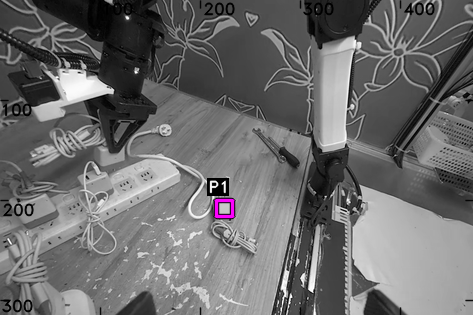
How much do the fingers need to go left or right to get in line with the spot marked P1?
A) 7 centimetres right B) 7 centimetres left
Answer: B
